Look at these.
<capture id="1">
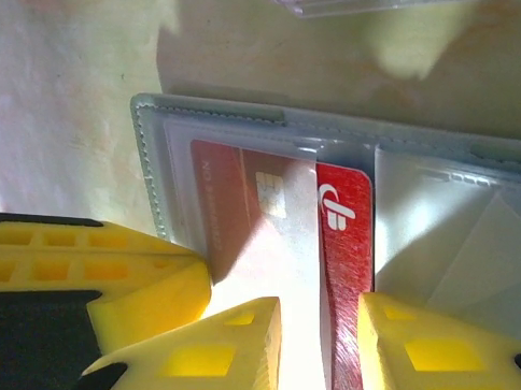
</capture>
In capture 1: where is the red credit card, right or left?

right

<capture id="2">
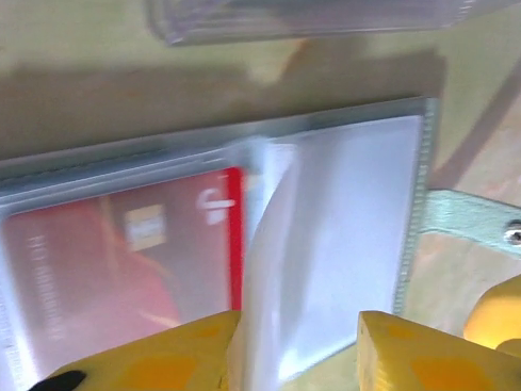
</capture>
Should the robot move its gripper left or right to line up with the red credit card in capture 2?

left

